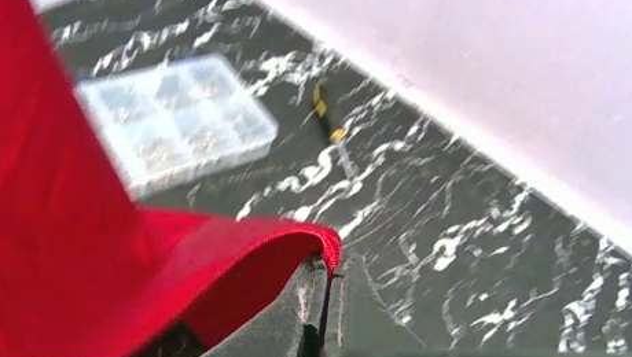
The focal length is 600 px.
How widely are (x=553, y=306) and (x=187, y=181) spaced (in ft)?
1.351

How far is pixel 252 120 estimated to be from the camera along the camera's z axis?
0.651 metres

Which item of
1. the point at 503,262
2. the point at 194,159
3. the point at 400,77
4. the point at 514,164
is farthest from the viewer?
the point at 400,77

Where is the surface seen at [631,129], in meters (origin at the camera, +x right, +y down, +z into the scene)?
(0.361, -0.056, 0.655)

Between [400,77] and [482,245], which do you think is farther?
[400,77]

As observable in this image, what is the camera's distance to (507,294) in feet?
2.039

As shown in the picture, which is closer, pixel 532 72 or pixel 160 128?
pixel 160 128

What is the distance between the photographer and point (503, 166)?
75.7 centimetres

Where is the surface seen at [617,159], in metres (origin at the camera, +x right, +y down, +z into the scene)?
(0.360, -0.022, 0.682)

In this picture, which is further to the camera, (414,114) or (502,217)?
(414,114)

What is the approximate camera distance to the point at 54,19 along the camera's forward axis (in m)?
0.747

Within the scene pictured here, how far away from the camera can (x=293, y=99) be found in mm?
751

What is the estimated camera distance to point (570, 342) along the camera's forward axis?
597 millimetres

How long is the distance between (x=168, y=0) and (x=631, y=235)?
67.5 centimetres

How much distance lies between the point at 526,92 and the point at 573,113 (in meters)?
0.061

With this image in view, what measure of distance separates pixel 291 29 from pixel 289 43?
0.103 ft

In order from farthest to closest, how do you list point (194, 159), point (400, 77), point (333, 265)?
point (400, 77), point (194, 159), point (333, 265)

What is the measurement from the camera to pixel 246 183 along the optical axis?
645mm

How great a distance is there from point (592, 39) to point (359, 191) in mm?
308

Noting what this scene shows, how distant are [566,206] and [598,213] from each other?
0.039 metres

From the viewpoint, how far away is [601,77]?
2.136 feet

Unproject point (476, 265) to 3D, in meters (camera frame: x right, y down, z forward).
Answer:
(0.176, 0.096, 0.638)

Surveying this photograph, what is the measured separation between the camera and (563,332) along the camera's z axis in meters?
0.604
